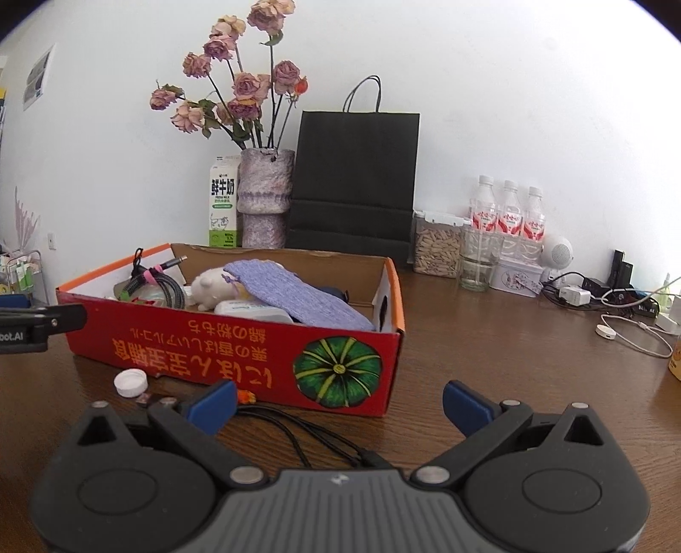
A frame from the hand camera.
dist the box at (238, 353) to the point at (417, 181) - 610 millimetres
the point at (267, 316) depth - 248 millimetres
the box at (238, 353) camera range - 211 millimetres
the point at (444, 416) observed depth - 228 millimetres
